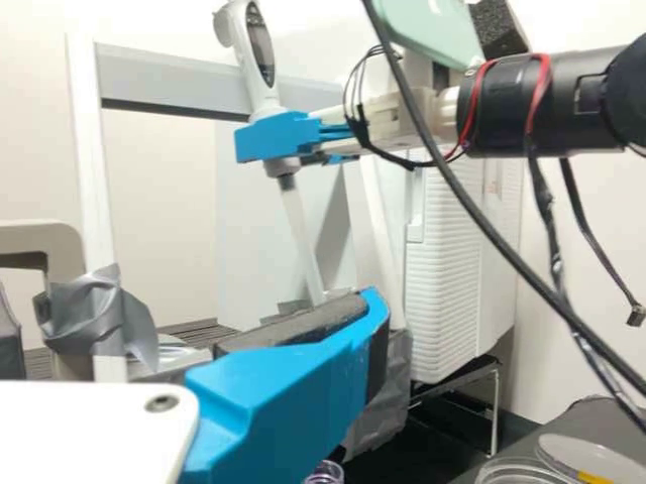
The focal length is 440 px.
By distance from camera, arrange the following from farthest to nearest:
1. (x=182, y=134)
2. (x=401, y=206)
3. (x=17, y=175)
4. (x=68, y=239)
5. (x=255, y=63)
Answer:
(x=182, y=134) > (x=17, y=175) > (x=401, y=206) > (x=255, y=63) > (x=68, y=239)

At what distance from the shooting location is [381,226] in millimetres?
495

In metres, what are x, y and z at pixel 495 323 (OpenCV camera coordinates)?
(0.263, 0.124, 0.677)

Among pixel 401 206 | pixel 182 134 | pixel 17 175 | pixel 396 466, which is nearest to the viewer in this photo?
pixel 401 206

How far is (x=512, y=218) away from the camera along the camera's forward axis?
28.42 inches

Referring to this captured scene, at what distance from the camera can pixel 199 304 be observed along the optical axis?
3.750 ft

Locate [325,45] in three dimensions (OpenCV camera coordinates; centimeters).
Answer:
(0.3, -25.5, 57.4)

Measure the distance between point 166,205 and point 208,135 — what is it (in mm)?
232

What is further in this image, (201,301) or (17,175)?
(201,301)

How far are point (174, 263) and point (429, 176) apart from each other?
791 millimetres

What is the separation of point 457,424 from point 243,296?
0.447 m

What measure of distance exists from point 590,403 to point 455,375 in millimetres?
172

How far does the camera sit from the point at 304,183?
0.617 meters

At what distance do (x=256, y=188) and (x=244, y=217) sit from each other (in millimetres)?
55

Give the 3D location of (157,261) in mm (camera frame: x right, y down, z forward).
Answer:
(-405, 47, 1088)

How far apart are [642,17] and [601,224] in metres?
0.300

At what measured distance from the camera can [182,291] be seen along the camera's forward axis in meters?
1.119

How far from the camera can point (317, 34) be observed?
1.909 feet

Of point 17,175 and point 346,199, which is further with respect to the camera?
point 17,175

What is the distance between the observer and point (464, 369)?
0.688 meters

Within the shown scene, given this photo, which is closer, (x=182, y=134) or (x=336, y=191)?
(x=336, y=191)

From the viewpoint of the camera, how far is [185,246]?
112.9cm

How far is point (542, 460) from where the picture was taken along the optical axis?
422 millimetres
